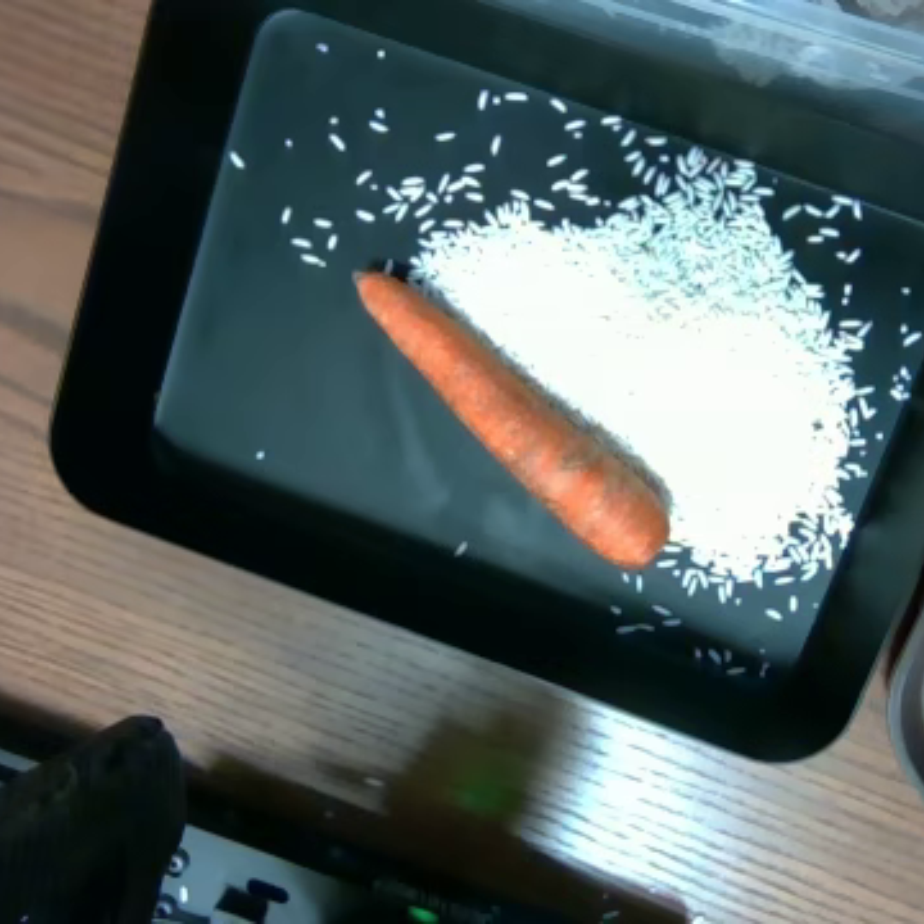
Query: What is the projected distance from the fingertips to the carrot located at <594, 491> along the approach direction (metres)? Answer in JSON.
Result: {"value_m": 0.165}
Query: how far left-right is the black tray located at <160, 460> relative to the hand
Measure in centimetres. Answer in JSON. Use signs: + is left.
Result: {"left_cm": 14.9}
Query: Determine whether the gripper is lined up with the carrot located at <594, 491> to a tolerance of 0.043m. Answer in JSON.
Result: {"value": false}
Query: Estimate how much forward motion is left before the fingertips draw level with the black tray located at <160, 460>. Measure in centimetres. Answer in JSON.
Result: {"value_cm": 20.3}
